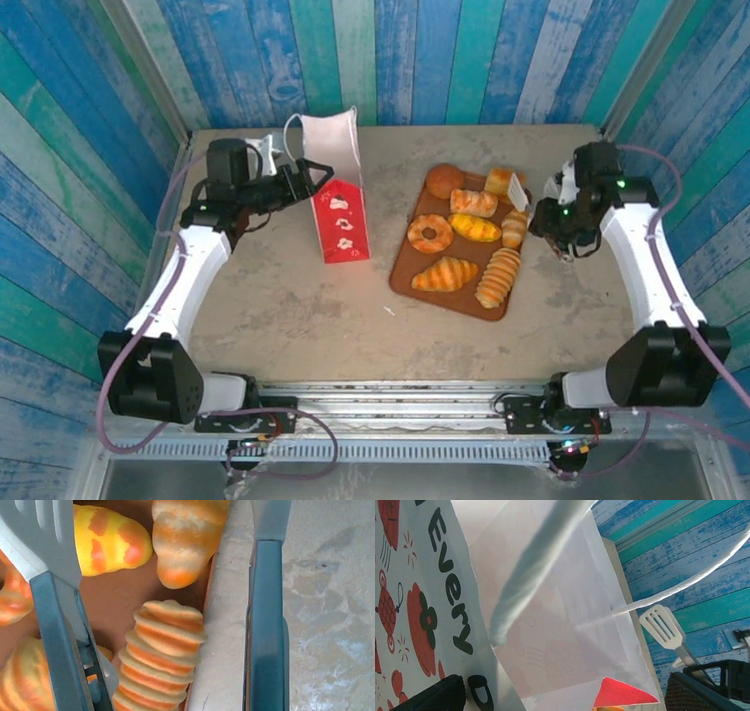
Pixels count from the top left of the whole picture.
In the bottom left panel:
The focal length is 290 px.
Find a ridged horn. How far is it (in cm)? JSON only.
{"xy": [155, 672], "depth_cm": 23.0}
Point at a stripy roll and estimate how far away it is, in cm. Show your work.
Pixel: (192, 518)
Endpoints: (151, 507), (224, 525)
Size in pixels = √((224 − 151)² + (525 − 507)²) = 75 px
Actual size ≈ 6.0 cm
Depth = focal length × actual size ÷ size in pixels = 290 × 6.0 ÷ 75 = 23.2 cm
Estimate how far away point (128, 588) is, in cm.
27.3
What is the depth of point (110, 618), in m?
0.28
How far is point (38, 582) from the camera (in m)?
0.09
